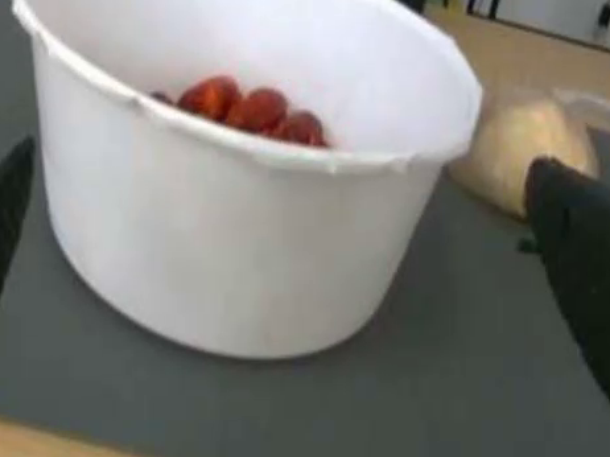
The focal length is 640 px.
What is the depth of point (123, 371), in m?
0.272
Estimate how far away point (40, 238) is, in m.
0.325
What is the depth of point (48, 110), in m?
0.279
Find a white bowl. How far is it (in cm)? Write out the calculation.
Position in the image: (252, 247)
Edge pixels: (34, 72), (418, 218)
Size in pixels = √((418 - 34)² + (218 - 72)²) = 411 px
Physical size ≈ 17.4 cm
Depth = focal length × physical size / size in pixels = 640 × 17.4 / 411 = 27.1 cm
